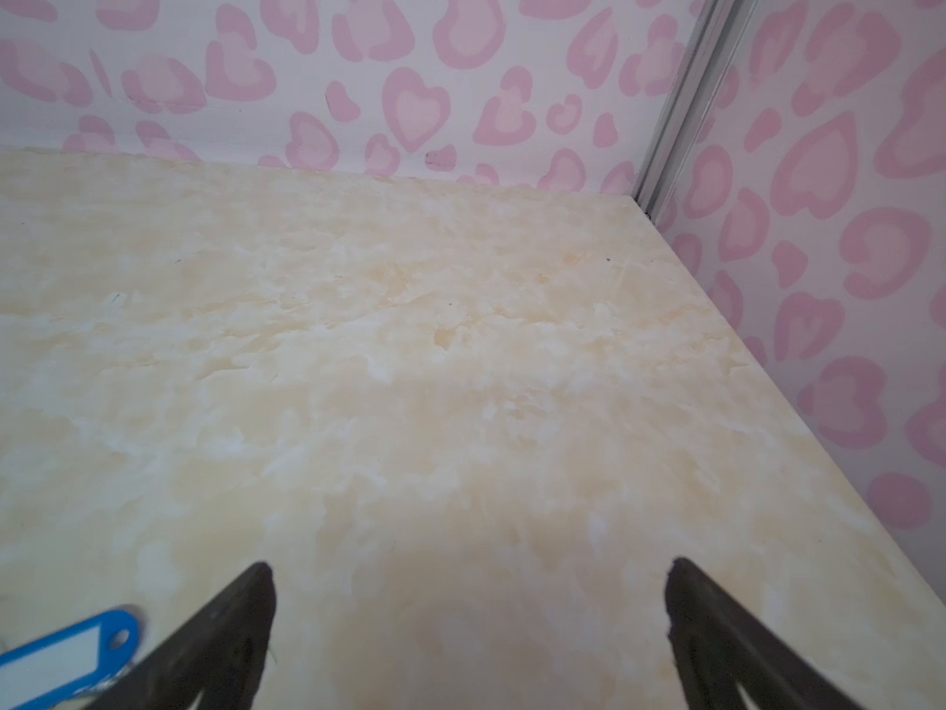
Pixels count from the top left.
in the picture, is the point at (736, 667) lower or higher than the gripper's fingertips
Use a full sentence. The point at (736, 667) is lower in the picture.
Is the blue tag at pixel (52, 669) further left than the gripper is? yes
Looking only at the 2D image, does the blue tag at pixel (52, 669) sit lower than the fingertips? Yes.
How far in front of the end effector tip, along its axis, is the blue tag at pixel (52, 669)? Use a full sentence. Along the gripper's pointing direction, the blue tag at pixel (52, 669) lies ahead of the fingertips by 2.0 centimeters.
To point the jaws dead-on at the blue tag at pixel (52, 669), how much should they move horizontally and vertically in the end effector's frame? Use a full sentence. The alignment correction needed for the blue tag at pixel (52, 669) in the gripper frame is 14.8 centimeters to the left and 7.0 centimeters down.
